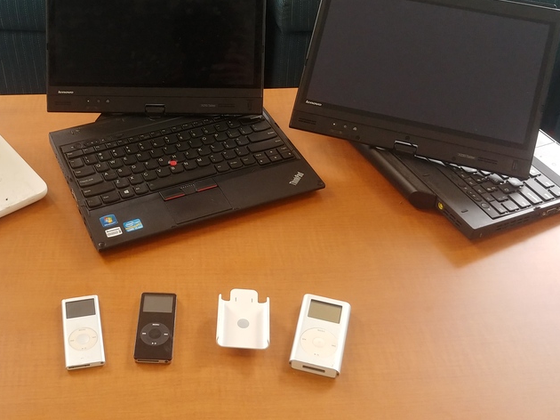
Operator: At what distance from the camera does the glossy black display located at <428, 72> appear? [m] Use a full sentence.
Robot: The camera sees the glossy black display located at <428, 72> at a depth of 1.197 metres.
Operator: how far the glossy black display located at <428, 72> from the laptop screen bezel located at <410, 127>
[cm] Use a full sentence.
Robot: The real-world distance between the glossy black display located at <428, 72> and the laptop screen bezel located at <410, 127> is approximately 7.1 centimetres.
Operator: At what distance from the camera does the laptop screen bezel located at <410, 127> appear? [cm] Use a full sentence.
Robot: Relative to the camera, the laptop screen bezel located at <410, 127> sits at a depth of 121.4 centimetres.
